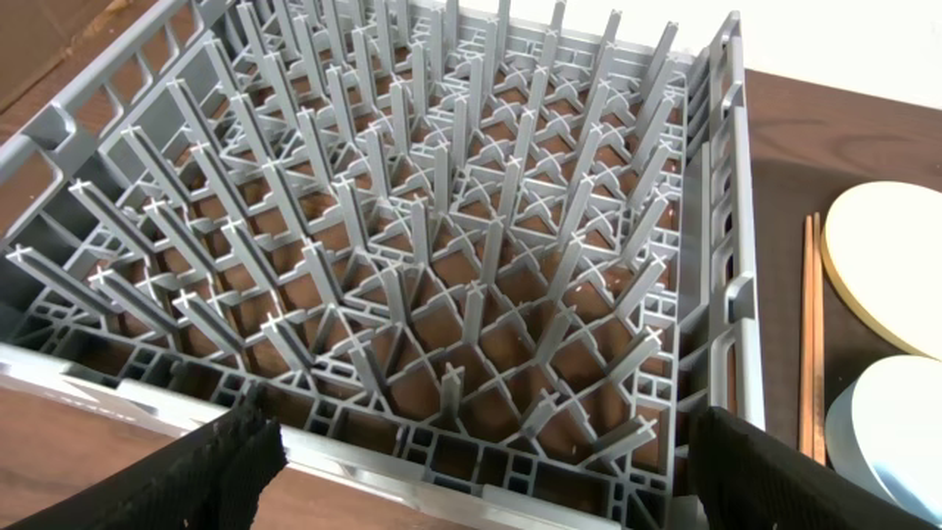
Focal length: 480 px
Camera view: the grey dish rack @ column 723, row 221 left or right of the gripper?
Right.
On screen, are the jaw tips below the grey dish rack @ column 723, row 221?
Yes.
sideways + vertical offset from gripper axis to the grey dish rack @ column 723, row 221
180 millimeters right, 51 millimeters down.
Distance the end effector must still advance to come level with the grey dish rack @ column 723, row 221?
Roughly 254 millimeters.
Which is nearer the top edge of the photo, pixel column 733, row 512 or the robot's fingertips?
The robot's fingertips.
